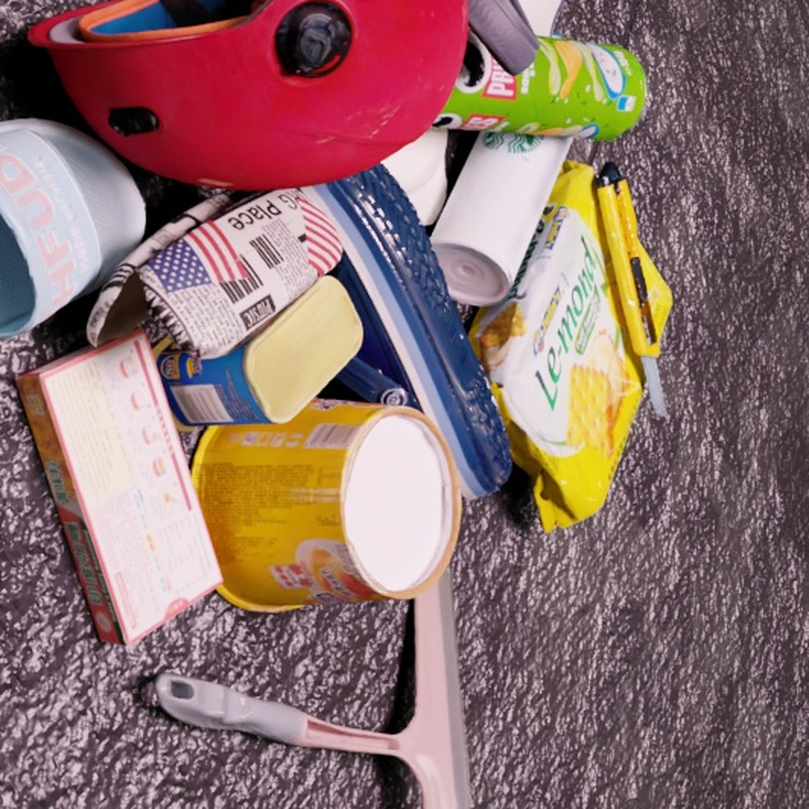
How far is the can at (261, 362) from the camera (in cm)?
80.6
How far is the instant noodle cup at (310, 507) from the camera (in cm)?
82.1
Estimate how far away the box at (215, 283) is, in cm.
76.4
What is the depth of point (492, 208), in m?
0.982
